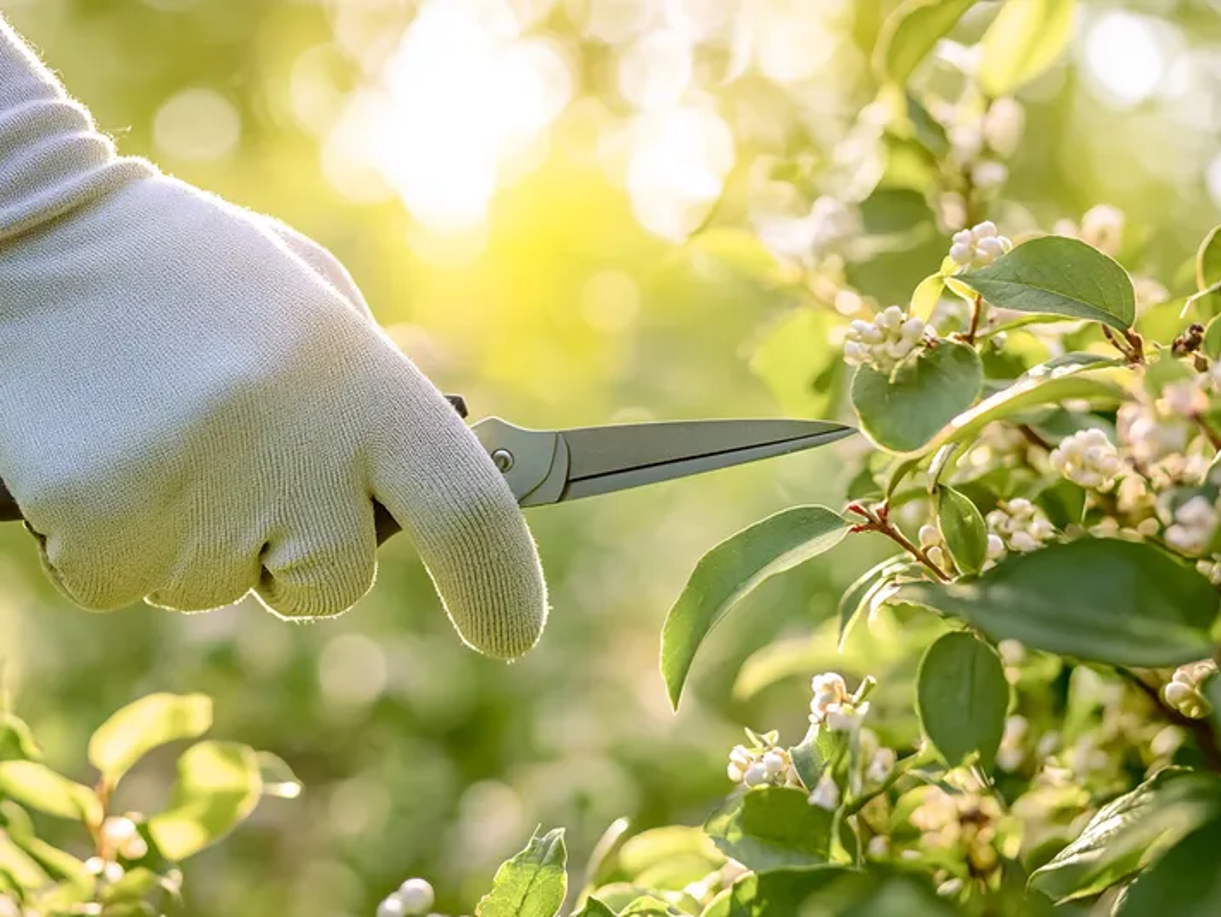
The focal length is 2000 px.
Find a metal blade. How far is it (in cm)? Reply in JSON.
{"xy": [680, 448], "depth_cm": 45.3}
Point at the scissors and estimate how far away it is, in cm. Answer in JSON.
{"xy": [532, 458], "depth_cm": 46.6}
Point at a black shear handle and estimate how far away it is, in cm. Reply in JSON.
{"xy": [2, 504], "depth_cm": 45.7}
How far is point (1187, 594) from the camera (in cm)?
32.7
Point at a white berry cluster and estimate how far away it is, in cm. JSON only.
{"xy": [884, 339], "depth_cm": 38.8}
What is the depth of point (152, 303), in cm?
45.7
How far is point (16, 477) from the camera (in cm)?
44.7
